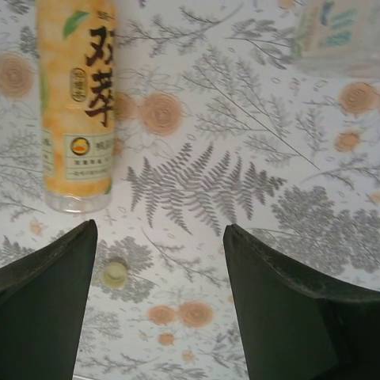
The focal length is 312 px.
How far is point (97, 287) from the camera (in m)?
0.374
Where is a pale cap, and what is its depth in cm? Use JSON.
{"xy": [115, 273], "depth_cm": 36.4}
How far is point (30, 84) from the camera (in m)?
0.298
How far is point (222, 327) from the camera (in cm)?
37.6
